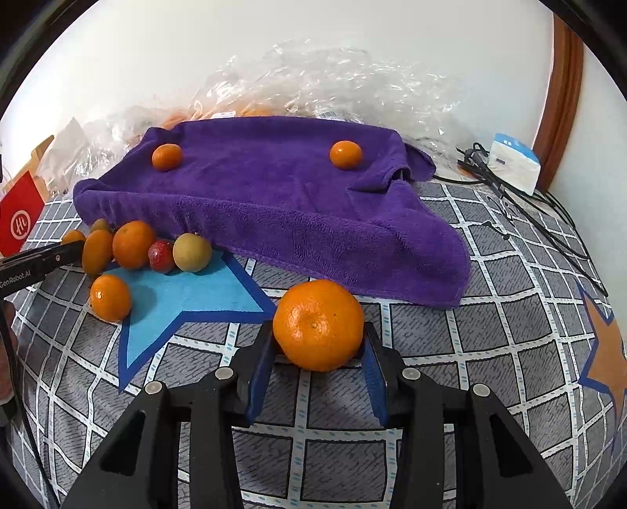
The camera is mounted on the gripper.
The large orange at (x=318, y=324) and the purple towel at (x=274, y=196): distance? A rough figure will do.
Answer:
14 centimetres.
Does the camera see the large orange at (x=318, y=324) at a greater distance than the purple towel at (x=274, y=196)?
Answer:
No.
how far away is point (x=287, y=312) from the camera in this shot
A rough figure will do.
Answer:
10 centimetres.
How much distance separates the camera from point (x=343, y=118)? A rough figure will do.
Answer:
28 centimetres.
